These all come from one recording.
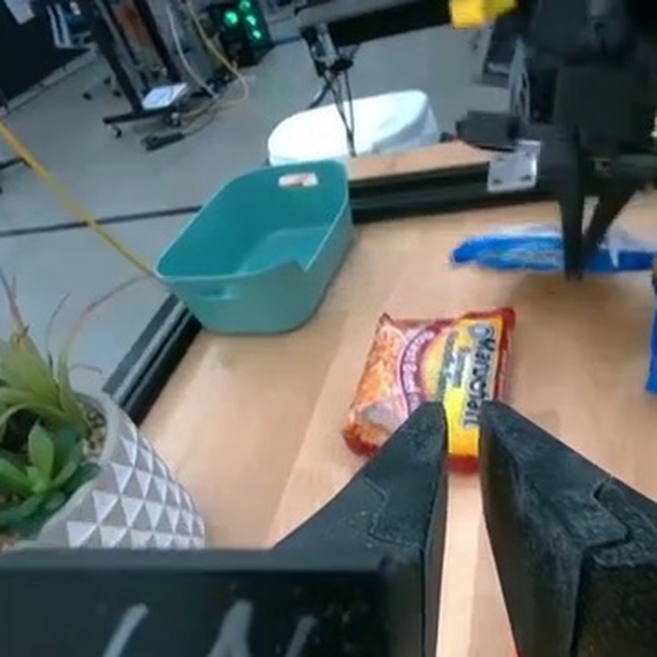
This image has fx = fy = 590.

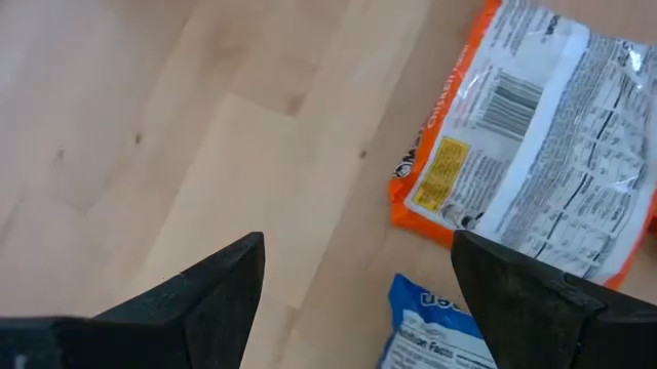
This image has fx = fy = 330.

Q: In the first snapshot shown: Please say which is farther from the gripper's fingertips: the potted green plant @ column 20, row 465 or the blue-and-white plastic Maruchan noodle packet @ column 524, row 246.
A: the blue-and-white plastic Maruchan noodle packet
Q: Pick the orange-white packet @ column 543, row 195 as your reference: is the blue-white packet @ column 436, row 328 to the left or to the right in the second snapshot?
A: left
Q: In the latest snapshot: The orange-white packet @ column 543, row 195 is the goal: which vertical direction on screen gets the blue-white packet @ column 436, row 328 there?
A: up
